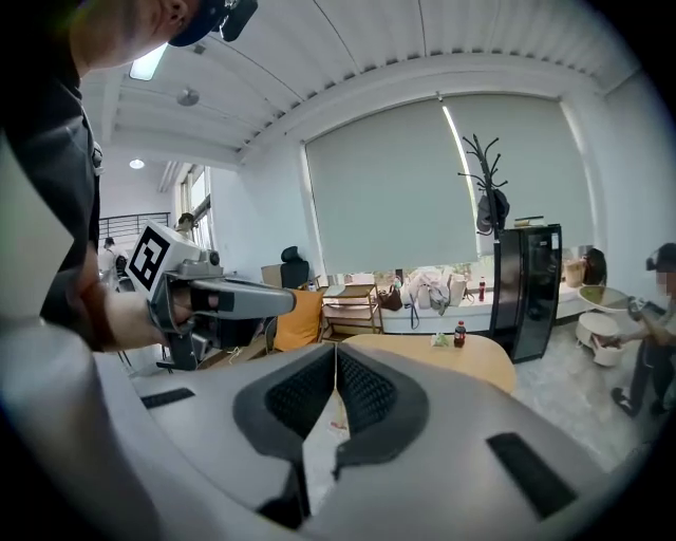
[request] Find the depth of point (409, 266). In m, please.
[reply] About 1.63 m
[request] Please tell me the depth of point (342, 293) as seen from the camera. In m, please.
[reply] About 1.46 m
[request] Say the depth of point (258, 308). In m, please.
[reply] About 0.15 m
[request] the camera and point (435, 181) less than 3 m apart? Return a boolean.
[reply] True
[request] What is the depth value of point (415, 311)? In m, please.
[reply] About 1.47 m
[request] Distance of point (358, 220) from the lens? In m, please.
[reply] About 1.76 m
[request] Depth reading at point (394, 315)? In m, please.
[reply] About 1.56 m
